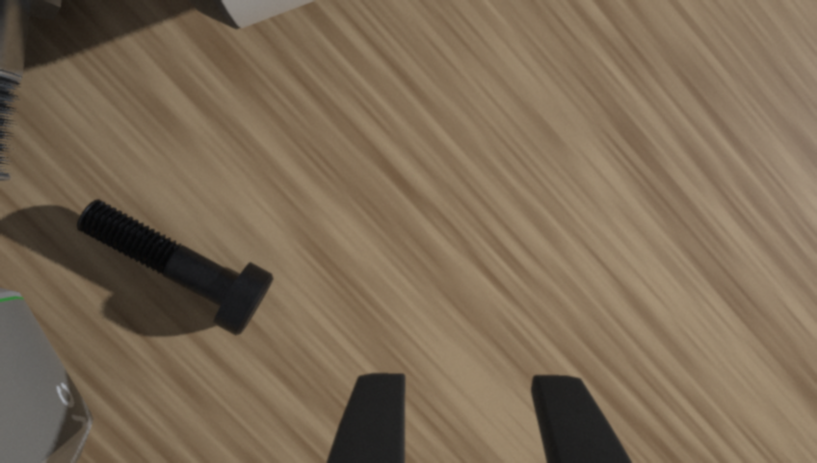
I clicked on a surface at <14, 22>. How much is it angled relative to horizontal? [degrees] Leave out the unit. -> 76
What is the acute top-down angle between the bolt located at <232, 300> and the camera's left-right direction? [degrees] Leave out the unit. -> 30
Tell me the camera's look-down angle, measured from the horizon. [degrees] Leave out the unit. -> 84
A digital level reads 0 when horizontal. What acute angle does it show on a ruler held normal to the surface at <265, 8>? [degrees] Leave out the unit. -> 3
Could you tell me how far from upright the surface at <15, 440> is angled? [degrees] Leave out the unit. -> 8
